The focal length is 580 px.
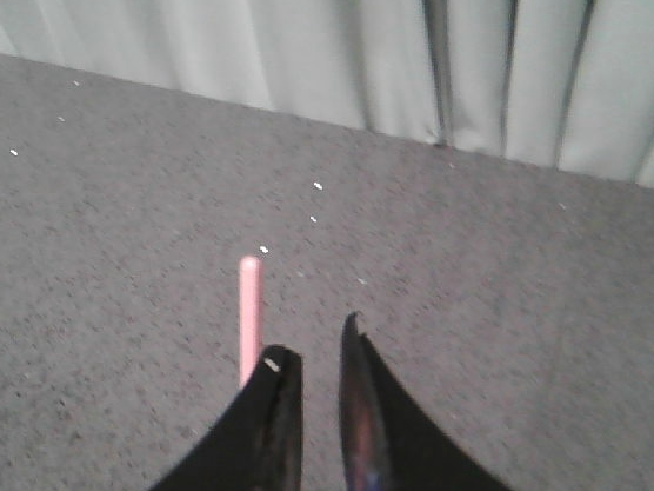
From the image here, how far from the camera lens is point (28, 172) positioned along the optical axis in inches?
23.89

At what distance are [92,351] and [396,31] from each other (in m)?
0.389

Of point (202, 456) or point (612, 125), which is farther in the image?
point (612, 125)

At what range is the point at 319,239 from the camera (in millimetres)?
517

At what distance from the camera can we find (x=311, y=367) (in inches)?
16.89

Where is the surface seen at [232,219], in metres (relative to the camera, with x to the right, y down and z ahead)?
(-0.089, -0.024, 0.542)

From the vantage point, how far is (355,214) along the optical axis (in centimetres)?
53.6

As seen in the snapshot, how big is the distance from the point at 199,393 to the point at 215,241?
5.93 inches

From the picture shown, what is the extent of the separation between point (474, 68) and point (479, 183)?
0.349 ft

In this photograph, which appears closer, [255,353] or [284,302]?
[255,353]

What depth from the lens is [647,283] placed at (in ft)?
1.532

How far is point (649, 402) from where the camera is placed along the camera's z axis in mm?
399

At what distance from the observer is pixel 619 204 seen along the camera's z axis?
52.8cm

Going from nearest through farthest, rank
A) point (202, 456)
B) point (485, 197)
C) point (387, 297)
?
point (202, 456), point (387, 297), point (485, 197)

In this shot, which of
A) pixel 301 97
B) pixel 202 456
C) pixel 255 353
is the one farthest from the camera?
pixel 301 97

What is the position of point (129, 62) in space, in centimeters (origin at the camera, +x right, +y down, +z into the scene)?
(-24.4, -22.6, 70.8)

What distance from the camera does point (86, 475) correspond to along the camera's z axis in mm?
382

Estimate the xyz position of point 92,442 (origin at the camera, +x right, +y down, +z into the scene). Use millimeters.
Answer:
(-161, 134, 398)

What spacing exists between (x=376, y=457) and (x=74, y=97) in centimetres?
73.7

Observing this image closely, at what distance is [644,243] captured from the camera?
19.49 inches

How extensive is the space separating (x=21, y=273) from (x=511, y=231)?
1.417 ft

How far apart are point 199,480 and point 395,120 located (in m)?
0.570

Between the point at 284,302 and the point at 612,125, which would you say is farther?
the point at 612,125
